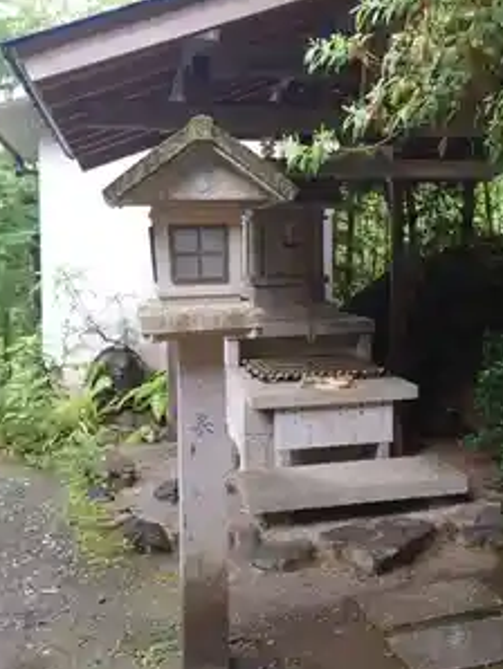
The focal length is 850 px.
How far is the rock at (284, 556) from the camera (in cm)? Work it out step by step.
Opposite edges: (251, 557), (316, 552)
Actual size ~ 40.5 cm
Apparent size = sqrt((316 - 251)**2 + (557 - 552)**2) = 65 px
Depth = focal length * actual size / apparent size = 850 * 40.5 / 65 = 529.6 cm
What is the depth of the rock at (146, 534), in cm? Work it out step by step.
Opposite edges: (119, 527), (174, 544)
Actual size ~ 38.9 cm
Apparent size = sqrt((174 - 119)**2 + (544 - 527)**2) = 58 px
Depth = focal length * actual size / apparent size = 850 * 38.9 / 58 = 570.1 cm
